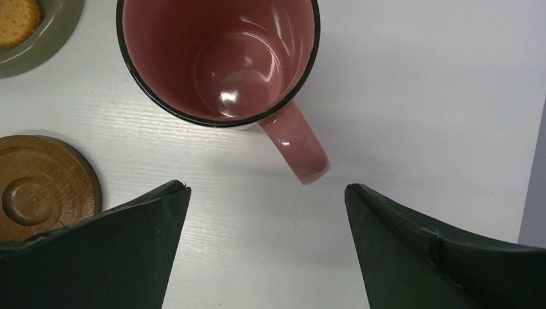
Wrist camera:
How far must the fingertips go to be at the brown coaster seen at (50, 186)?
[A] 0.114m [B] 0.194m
[B]
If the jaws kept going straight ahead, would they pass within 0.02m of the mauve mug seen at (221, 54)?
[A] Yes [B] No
[B]
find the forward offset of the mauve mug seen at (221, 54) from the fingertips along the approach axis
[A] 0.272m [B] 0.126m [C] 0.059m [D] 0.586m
[B]
